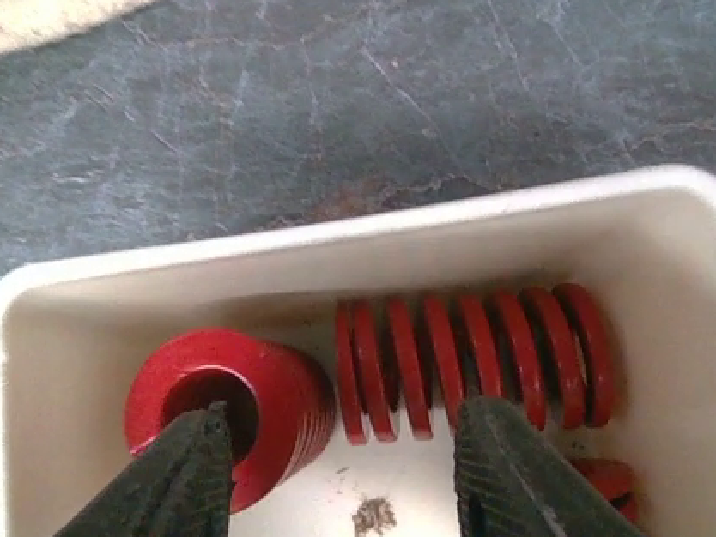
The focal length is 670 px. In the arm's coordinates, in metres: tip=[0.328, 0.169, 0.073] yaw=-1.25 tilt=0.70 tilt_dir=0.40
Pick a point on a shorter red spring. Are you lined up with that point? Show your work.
Shorter red spring: at (273, 404)
Spot straight below the gripper: (344, 418)
Error right in the image: about -0.010 m
Error up in the image: about 0.005 m
Image right, in the arm's axes = (cos(yaw), sin(yaw)) = (cos(-1.25), sin(-1.25)) = (0.315, -0.949)
Image up, in the arm's axes = (-sin(yaw), cos(yaw)) = (0.949, 0.315)
Move = error right * image right + error up * image up = -0.010 * (0.315, -0.949) + 0.005 * (0.949, 0.315) = (0.002, 0.011) m
New position = tip + move = (0.328, 0.169) + (0.002, 0.011) = (0.330, 0.180) m
Distance to move = sqrt(0.002^2 + 0.011^2) = 0.011 m
Lined up (within 0.02 m)? 0.011 < 0.02, so yes
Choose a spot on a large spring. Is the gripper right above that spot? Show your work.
Large spring: at (476, 362)
Spot straight below the gripper: (344, 418)
Error right in the image: about 0.026 m
Error up in the image: about 0.011 m
Image right, in the arm's axes = (cos(yaw), sin(yaw)) = (cos(-1.25), sin(-1.25)) = (0.315, -0.949)
Image up, in the arm's axes = (-sin(yaw), cos(yaw)) = (0.949, 0.315)
Move = error right * image right + error up * image up = 0.026 * (0.315, -0.949) + 0.011 * (0.949, 0.315) = (0.019, -0.021) m
New position = tip + move = (0.328, 0.169) + (0.019, -0.021) = (0.347, 0.148) m
Distance to move = sqrt(0.019^2 + (-0.021)^2) = 0.028 m
Lined up (within 0.02 m)? 0.028 >= 0.02, so no
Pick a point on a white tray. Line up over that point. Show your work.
White tray: at (33, 316)
Spot straight below the gripper: (344, 418)
Error right in the image: about -0.048 m
Error up in the image: about 0.019 m
Image right, in the arm's axes = (cos(yaw), sin(yaw)) = (cos(-1.25), sin(-1.25)) = (0.315, -0.949)
Image up, in the arm's axes = (-sin(yaw), cos(yaw)) = (0.949, 0.315)
Move = error right * image right + error up * image up = -0.048 * (0.315, -0.949) + 0.019 * (0.949, 0.315) = (0.003, 0.052) m
New position = tip + move = (0.328, 0.169) + (0.003, 0.052) = (0.331, 0.221) m
Distance to move = sqrt(0.003^2 + 0.052^2) = 0.052 m
Lined up before the move (within 0.02 m)? 0.052 >= 0.02, so no
